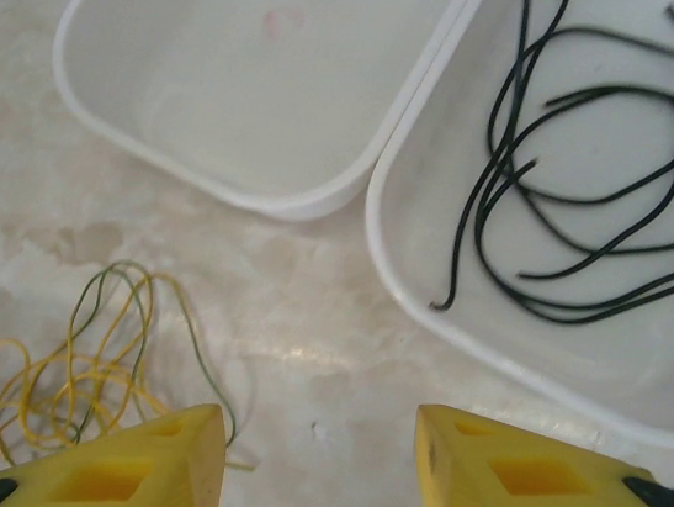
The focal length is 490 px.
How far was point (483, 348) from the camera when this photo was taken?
0.172 meters

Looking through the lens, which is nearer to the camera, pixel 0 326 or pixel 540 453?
pixel 540 453

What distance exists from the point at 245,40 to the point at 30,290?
0.186 m

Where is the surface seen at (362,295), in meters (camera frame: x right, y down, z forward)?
(0.013, 0.021, 0.244)

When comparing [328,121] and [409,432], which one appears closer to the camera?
[409,432]

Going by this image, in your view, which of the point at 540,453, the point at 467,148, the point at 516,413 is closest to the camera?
the point at 540,453

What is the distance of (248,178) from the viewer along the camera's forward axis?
0.259 meters

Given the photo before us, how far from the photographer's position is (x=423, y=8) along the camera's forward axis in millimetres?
268

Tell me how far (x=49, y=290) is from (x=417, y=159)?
0.207 m

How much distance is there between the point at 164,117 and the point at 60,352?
139mm

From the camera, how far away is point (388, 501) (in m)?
0.224

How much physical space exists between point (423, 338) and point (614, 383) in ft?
0.285

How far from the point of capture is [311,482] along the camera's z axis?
228 millimetres

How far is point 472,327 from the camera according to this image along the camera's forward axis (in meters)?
0.233

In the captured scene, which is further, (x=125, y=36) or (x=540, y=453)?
(x=125, y=36)

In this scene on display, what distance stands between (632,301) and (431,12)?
0.593 ft

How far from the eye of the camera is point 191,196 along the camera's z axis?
10.31 inches

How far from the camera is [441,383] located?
0.233m

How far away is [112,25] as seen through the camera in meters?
0.235

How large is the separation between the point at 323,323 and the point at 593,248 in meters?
0.135

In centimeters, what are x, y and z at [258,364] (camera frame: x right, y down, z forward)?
(-3.9, 5.5, 24.1)

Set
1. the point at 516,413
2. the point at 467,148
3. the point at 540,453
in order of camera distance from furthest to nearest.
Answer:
the point at 467,148 > the point at 516,413 > the point at 540,453

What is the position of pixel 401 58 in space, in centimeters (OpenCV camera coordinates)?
(3.5, -10.6, 26.3)
